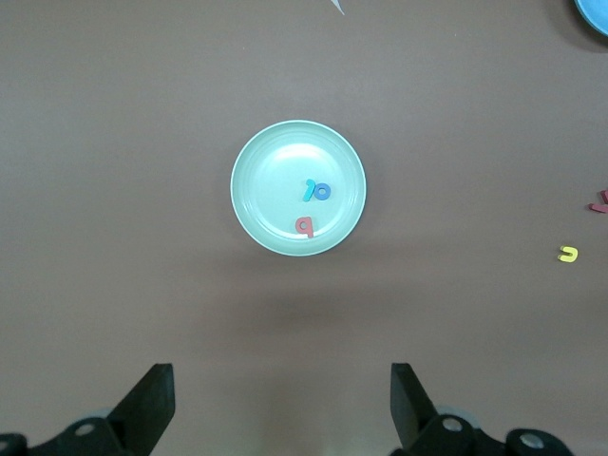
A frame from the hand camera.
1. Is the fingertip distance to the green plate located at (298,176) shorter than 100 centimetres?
yes
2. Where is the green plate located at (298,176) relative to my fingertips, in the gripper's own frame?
0.3 centimetres left, 11.1 centimetres up and 39.9 centimetres forward
